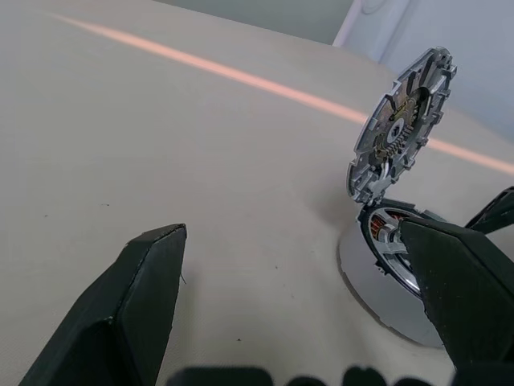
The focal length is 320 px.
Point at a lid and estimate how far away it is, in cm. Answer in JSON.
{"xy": [398, 126], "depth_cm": 17.3}
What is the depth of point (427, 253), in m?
0.090
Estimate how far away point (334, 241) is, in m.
0.208
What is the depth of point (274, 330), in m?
0.143
